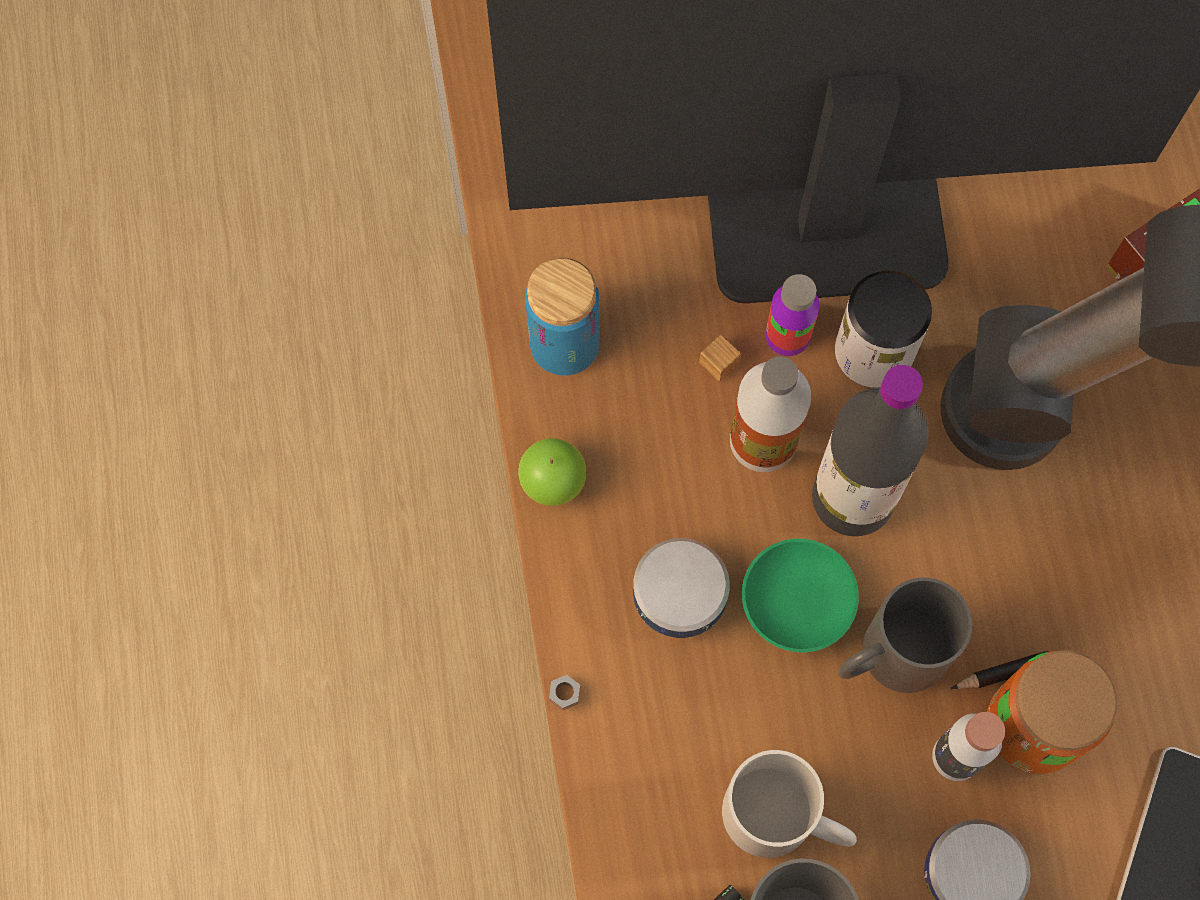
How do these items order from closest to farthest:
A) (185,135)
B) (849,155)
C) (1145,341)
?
(1145,341) → (849,155) → (185,135)

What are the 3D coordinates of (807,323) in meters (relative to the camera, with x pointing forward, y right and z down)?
(1.701, 0.186, -0.114)

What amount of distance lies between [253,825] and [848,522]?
98.5 cm

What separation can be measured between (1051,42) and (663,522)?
536 mm

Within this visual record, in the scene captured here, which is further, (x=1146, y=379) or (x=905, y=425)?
(x=1146, y=379)

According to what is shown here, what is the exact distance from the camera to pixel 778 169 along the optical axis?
5.593 feet

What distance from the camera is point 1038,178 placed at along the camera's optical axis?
5.999 feet

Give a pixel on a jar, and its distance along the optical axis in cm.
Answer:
(1054, 711), 154.3 cm

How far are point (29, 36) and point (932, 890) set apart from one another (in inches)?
70.16

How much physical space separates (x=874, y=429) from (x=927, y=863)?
386 mm

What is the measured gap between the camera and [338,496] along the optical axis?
8.016ft

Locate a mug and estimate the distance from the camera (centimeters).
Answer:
[778, 806], 163.9 centimeters

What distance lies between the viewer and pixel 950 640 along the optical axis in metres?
1.663

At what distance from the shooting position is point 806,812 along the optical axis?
5.373 feet

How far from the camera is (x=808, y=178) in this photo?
1714 mm

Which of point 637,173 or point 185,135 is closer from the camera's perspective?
point 637,173

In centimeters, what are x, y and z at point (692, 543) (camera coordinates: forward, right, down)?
(168.0, 8.2, 8.3)

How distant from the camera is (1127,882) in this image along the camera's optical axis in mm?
1615

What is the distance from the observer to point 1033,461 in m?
1.722
